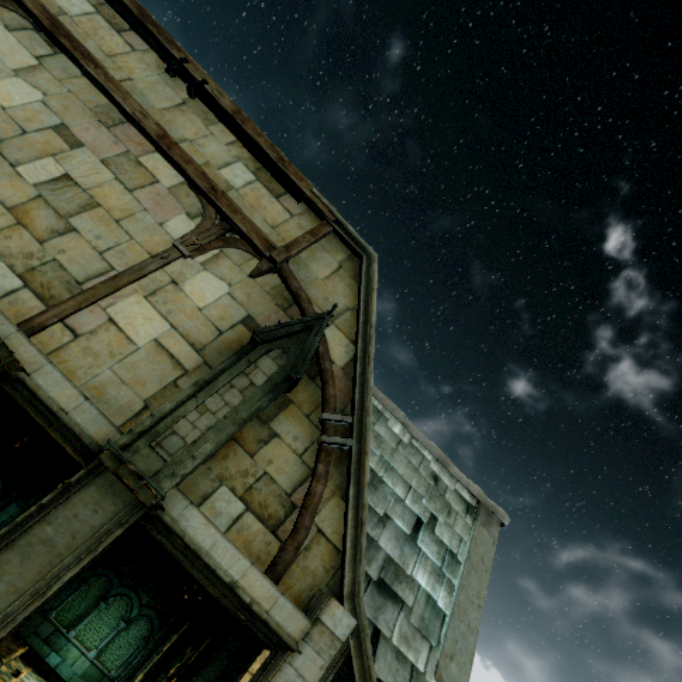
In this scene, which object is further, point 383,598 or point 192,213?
point 192,213

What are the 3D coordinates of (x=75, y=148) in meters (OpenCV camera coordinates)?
(-4.43, -3.17, 8.17)

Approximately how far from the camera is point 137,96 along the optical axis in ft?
30.4

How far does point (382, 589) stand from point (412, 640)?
2.97 ft

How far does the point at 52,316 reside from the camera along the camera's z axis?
6670 mm

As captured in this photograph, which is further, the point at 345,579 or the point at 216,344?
the point at 216,344

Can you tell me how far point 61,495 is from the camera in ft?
17.6

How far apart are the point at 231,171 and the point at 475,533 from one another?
9.19 m

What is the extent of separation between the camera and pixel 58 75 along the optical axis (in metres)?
8.73

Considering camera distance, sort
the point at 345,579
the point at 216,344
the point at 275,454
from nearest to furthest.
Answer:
the point at 345,579, the point at 275,454, the point at 216,344

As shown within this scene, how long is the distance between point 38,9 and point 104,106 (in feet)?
6.67

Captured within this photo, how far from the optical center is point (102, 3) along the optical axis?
9.99m

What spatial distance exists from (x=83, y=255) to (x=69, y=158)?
1.90 meters

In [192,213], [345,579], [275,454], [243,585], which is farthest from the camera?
[192,213]

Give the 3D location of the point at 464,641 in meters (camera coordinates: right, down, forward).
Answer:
(2.21, 5.41, 7.52)

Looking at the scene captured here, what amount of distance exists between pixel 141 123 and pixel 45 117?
145 centimetres

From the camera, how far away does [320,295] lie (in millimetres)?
8826

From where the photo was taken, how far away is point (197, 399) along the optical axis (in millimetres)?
6493

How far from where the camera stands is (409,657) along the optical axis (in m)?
6.68

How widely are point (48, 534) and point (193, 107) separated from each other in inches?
325

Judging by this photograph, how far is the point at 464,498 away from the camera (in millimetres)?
10253

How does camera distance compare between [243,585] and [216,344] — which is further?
[216,344]

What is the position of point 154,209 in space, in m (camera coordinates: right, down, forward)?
(-3.20, -2.23, 8.23)
